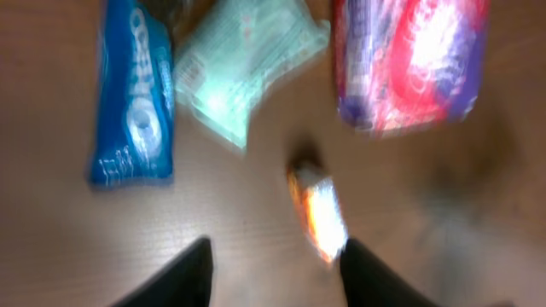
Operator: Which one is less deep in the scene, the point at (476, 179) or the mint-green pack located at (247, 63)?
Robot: The mint-green pack located at (247, 63).
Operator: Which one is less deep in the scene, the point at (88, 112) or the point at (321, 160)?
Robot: The point at (88, 112).
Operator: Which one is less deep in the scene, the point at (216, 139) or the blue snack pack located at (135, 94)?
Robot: The blue snack pack located at (135, 94).
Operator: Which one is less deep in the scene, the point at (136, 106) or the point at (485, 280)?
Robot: The point at (136, 106).
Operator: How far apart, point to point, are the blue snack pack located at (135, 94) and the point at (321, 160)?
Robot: ~17.9 cm.
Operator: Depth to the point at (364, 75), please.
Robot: ~21.4 cm.
